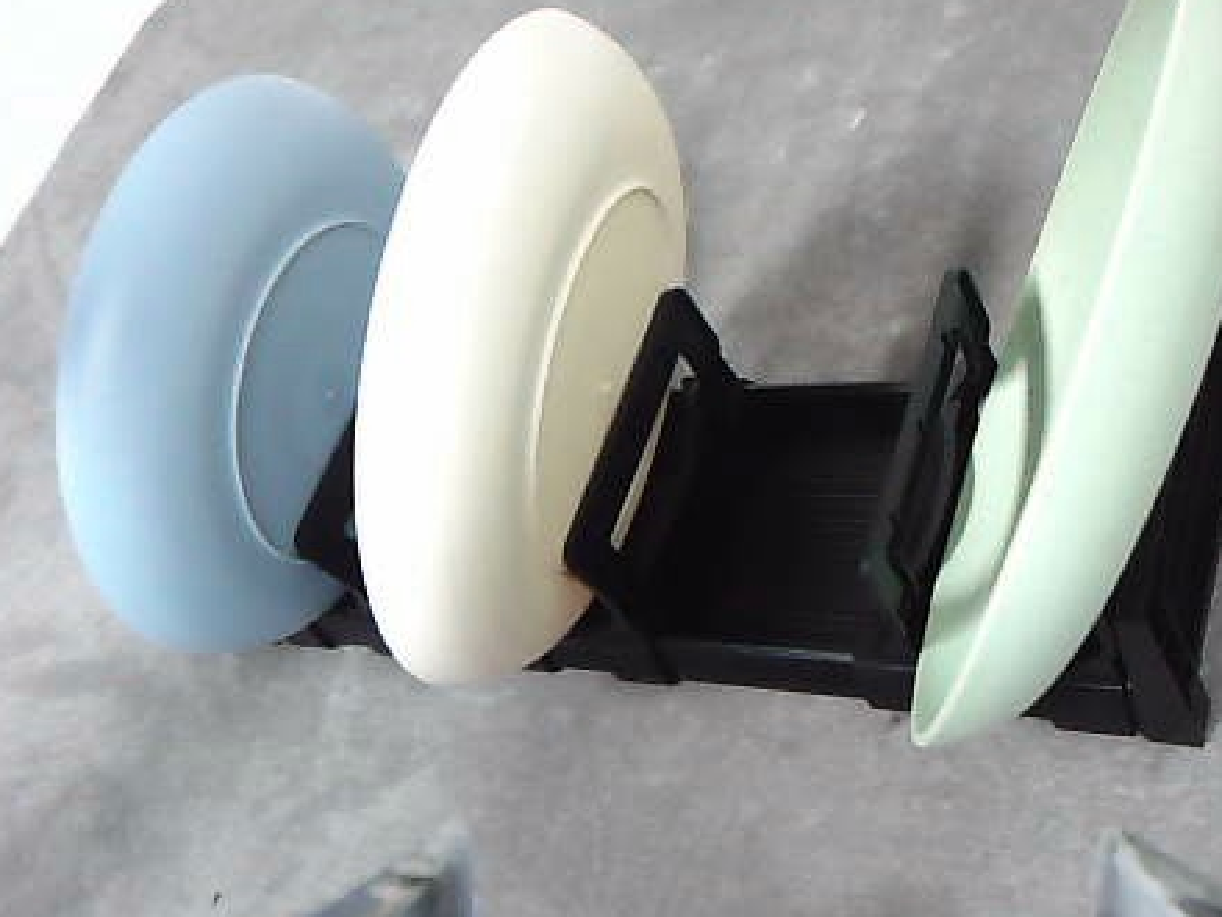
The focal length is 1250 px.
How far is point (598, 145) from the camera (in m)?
0.327
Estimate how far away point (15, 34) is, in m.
0.841
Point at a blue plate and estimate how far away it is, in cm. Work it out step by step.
Location: (215, 332)
Edge pixels: (173, 644), (258, 75)
Apparent size = sqrt((258 - 173)^2 + (644 - 75)^2) = 575 px
Actual size: about 18.8 cm
Distance = focal length * actual size / apparent size = 1250 * 18.8 / 575 = 40.9 cm
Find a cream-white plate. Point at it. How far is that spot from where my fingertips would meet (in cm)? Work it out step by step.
Where the fingertips would meet: pixel (787, 868), depth: about 13.4 cm
Cream-white plate: pixel (534, 248), depth: about 30.4 cm
Forward = object depth - fingertip depth = 30.4 - 13.4 = 17.0 cm
Right of the fingertips: about -6.1 cm
Down from the fingertips: about -11.7 cm
Straight-line distance = sqrt(forward^2 + right^2 + down^2) = sqrt(17.0^2 + (-6.1)^2 + (-11.7)^2) = 21.5 cm
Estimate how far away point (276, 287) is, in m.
0.400
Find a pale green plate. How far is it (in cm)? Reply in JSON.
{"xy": [1140, 243], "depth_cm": 21.4}
